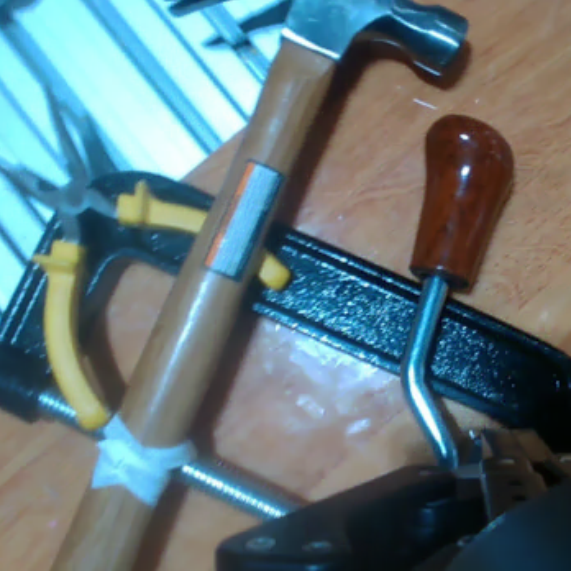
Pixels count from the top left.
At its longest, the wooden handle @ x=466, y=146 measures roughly 7.5 centimetres.
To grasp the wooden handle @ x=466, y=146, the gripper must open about 3.5 centimetres.
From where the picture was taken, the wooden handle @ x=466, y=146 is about 33.0 centimetres away.
